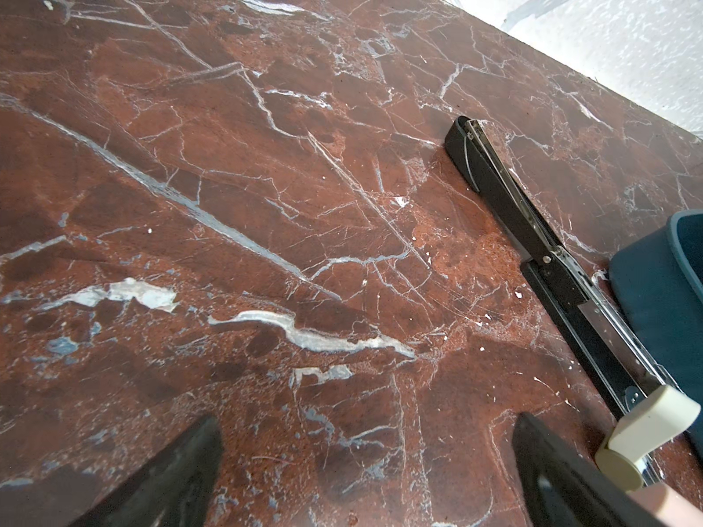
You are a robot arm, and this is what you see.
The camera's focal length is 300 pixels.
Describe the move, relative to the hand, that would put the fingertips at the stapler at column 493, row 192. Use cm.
right: 11.8 cm, up: 2.1 cm, forward: 20.3 cm
